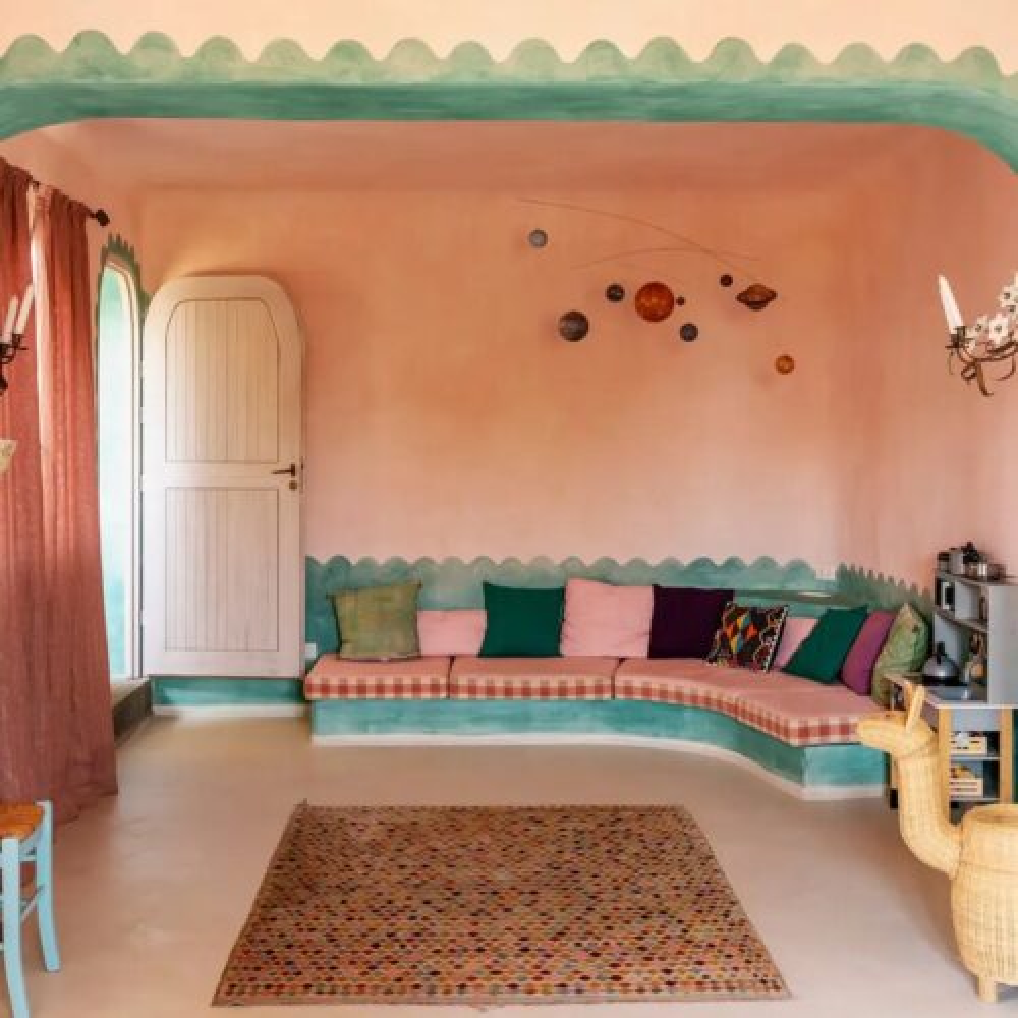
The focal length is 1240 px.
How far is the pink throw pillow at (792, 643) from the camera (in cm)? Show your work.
Edges: (811, 617), (775, 669)
Real size ~ 34.5 cm
Size in the image = sqrt((811 - 775)**2 + (669 - 617)**2) = 63 px
Depth = focal length * real size / size in the image = 1240 * 34.5 / 63 = 679.0 cm
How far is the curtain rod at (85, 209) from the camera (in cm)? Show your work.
Edges: (29, 179), (110, 222)
Real size ~ 43.9 cm
Size in the image = sqrt((110 - 29)**2 + (222 - 179)**2) = 92 px
Depth = focal length * real size / size in the image = 1240 * 43.9 / 92 = 591.7 cm
